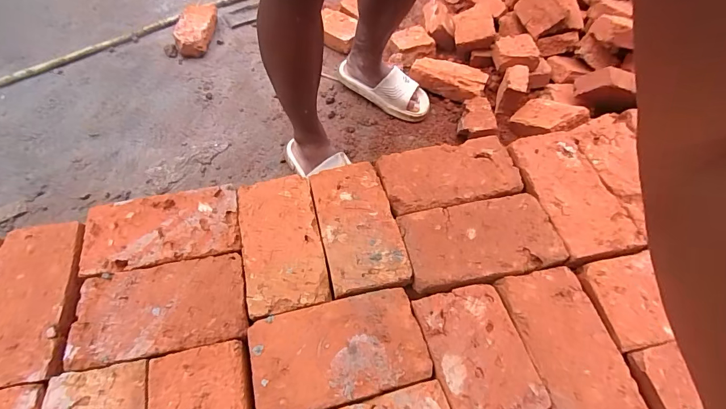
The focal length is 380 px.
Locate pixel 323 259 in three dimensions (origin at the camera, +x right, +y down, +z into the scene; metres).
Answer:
(-0.052, 0.070, 0.492)

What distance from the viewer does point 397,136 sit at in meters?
1.00

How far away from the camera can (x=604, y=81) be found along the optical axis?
95.5 centimetres

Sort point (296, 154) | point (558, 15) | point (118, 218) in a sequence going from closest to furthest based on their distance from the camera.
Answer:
1. point (118, 218)
2. point (296, 154)
3. point (558, 15)

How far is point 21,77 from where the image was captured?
1077 millimetres

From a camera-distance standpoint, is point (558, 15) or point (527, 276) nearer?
point (527, 276)

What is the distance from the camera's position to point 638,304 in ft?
1.59

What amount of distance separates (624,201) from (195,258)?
0.58 meters

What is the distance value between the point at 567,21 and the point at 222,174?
102.7 cm

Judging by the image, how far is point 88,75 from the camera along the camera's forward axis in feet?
3.59

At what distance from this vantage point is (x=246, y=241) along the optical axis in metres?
0.50

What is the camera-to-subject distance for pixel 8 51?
3.726 ft

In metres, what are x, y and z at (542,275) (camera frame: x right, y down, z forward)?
(0.224, 0.088, 0.498)

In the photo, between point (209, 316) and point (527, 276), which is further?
point (527, 276)

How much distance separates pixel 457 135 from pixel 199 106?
2.354 feet

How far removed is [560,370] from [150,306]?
0.47 metres

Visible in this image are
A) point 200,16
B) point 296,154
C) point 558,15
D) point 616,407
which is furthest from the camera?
point 200,16

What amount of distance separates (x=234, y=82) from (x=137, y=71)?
30.7 centimetres

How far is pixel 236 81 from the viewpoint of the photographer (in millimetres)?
1100

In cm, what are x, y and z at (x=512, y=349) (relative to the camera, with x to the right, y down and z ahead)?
(16.8, 16.2, 45.1)

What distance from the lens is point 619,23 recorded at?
0.97 meters

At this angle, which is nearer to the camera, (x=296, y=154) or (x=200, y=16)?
(x=296, y=154)

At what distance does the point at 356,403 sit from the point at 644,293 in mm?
372
